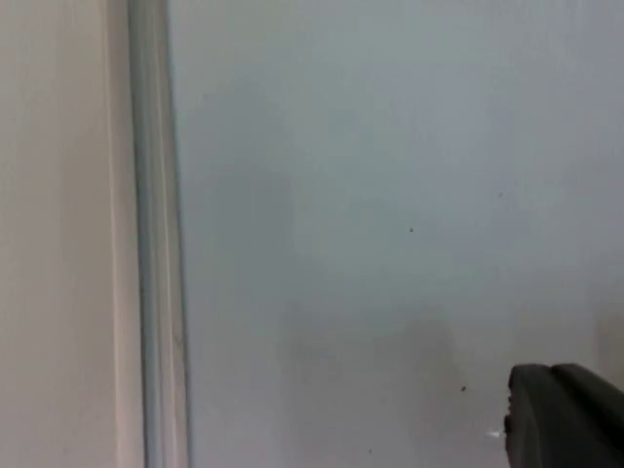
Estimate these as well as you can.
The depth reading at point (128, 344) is 15.8 cm.
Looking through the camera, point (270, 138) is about 17.1 cm away.
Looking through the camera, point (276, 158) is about 17.0 cm away.
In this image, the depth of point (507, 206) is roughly 17.2 cm.
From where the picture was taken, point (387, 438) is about 15.6 cm away.
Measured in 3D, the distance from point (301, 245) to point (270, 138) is 3.2 cm.
